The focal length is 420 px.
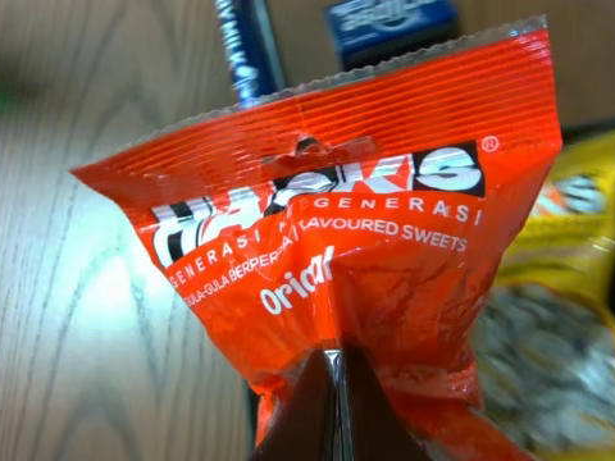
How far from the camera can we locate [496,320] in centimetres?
18.2

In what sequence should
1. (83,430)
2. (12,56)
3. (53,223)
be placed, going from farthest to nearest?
(12,56) → (53,223) → (83,430)

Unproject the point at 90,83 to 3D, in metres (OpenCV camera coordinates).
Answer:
(-0.159, -0.108, 0.312)

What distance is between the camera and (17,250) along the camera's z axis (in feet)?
0.97

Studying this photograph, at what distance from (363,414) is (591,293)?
6.41 inches

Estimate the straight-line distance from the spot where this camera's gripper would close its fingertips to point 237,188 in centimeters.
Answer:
5.4

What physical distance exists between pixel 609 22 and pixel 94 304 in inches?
14.97

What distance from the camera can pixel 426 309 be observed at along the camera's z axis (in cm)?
9.6

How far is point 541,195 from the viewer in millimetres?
180

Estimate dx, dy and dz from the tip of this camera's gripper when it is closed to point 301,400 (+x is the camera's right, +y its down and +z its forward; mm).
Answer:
(-6, -6, -26)

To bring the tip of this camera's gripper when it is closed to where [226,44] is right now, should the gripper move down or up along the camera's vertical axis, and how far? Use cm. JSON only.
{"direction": "up", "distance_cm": 15.5}

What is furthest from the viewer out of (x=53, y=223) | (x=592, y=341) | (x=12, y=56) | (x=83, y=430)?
(x=12, y=56)

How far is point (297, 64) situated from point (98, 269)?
0.19 m

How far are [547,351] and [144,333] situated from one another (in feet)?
0.75

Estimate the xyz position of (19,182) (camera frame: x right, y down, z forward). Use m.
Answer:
(-0.205, -0.034, 0.307)

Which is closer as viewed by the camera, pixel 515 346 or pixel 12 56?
pixel 515 346

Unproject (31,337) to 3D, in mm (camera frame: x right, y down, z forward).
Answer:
(-181, 70, 282)

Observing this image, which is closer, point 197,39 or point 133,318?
point 133,318

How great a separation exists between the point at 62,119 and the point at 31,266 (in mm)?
108

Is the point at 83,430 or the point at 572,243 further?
the point at 83,430

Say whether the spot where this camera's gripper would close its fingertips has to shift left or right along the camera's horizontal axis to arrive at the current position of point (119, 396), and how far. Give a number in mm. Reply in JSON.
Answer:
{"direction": "left", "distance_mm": 121}

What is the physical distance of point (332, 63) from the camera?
0.28m

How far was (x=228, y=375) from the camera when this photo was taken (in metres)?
0.25

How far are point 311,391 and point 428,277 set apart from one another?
4.0 centimetres

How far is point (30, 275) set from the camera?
0.953 feet

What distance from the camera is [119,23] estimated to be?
12.54 inches

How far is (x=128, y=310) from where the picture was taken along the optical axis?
10.77 inches
